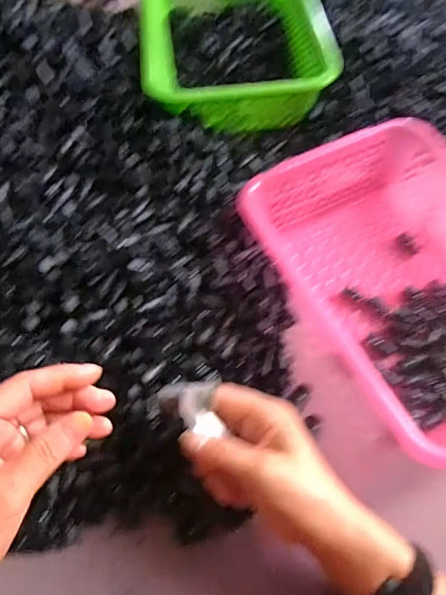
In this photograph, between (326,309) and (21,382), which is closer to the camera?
(21,382)

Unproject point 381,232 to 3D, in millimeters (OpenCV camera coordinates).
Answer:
(179, -73, 486)

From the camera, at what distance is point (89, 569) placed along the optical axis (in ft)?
1.095

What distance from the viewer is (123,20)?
1.865 ft

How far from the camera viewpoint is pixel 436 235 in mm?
471

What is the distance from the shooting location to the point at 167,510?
0.347m

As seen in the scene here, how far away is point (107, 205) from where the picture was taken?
0.464 meters

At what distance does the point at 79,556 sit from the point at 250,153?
0.446 metres

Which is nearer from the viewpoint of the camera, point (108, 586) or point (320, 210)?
point (108, 586)

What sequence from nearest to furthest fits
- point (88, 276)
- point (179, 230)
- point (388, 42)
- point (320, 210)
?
1. point (88, 276)
2. point (179, 230)
3. point (320, 210)
4. point (388, 42)

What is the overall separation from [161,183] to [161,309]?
0.155 meters

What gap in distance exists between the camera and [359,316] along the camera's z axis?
433 millimetres

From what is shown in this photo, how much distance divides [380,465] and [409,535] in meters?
0.056

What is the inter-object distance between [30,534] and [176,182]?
35.3 centimetres

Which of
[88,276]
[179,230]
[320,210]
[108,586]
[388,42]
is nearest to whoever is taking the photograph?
[108,586]

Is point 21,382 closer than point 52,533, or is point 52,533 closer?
point 21,382

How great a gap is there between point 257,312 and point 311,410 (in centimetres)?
10.2

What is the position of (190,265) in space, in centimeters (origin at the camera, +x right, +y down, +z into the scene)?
(-3.1, -3.0, 41.7)

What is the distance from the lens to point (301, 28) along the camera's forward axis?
0.588 meters

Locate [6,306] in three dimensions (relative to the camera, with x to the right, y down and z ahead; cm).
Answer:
(-20.1, 0.9, 40.8)

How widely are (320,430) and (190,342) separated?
0.455ft

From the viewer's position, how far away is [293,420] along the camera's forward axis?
0.306m

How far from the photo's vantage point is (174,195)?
1.518ft
